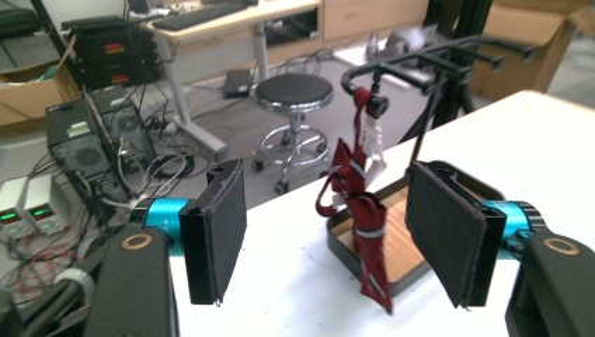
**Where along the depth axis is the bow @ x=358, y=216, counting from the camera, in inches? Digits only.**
9.3

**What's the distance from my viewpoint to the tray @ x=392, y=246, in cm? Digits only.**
32.3

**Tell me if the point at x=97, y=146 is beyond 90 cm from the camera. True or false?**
true

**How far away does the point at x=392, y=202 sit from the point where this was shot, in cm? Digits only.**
37.1

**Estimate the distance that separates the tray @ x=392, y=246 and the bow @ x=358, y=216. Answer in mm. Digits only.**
113

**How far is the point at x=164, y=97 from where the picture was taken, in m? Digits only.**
2.212

